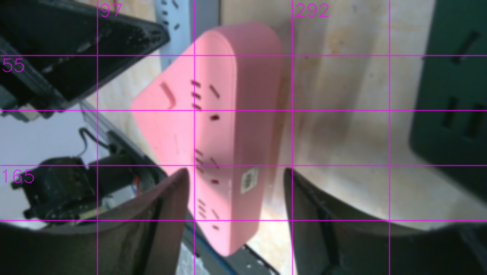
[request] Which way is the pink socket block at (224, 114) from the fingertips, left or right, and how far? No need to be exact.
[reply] 5 mm left.
